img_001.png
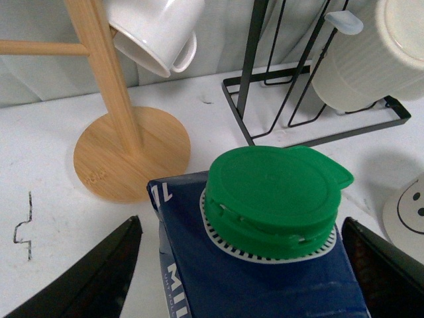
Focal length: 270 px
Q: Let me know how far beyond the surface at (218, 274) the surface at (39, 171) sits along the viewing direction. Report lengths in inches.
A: 8.6 inches
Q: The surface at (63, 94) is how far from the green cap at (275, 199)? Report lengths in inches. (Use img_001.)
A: 13.5 inches
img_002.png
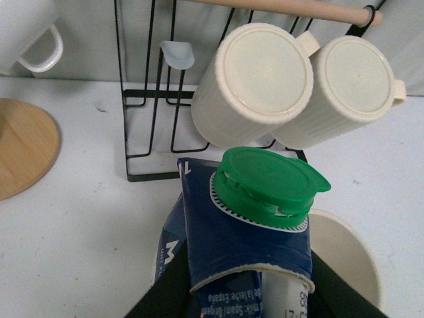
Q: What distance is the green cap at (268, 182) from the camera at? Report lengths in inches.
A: 2.9 inches
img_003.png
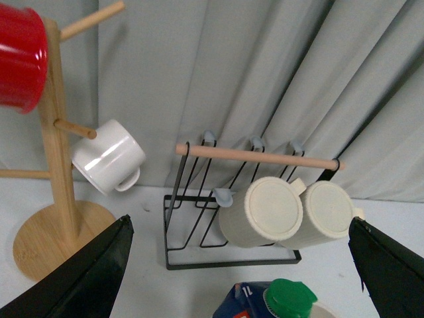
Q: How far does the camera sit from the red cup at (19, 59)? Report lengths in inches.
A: 6.4 inches
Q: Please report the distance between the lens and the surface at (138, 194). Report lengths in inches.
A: 17.9 inches
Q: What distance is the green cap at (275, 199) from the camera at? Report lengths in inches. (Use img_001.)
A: 2.4 inches
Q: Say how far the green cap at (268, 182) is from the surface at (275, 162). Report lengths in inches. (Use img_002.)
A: 0.5 inches
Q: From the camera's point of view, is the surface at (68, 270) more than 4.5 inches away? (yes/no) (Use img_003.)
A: no
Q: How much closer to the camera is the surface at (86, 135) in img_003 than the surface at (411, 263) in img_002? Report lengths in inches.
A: 4.8 inches
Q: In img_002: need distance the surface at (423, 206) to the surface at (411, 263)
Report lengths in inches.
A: 3.8 inches
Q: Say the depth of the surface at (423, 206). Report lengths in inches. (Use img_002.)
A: 14.4 inches
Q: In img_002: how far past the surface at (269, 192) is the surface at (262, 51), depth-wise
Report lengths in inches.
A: 4.5 inches
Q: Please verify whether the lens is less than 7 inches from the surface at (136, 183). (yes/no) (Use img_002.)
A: no
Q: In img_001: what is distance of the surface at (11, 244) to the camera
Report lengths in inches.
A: 9.4 inches
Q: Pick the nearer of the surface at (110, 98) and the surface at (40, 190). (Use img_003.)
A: the surface at (110, 98)
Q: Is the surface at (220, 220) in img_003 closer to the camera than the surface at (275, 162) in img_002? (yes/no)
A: no
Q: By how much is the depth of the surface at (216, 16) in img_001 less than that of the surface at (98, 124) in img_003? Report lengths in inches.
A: 2.0 inches
